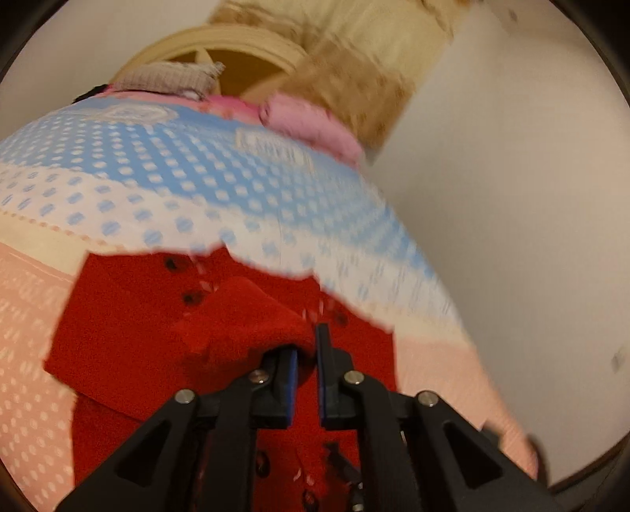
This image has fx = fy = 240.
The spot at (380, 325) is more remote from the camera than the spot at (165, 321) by 16.1 cm.
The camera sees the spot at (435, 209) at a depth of 161.6 cm.
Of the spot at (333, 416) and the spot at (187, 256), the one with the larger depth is the spot at (187, 256).
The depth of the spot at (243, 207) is 44.4 cm.
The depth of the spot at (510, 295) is 99.7 cm.
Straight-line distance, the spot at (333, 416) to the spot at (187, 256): 28.8 cm.
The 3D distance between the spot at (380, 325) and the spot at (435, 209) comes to 159.7 cm.
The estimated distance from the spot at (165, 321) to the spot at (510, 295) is 151.5 cm.
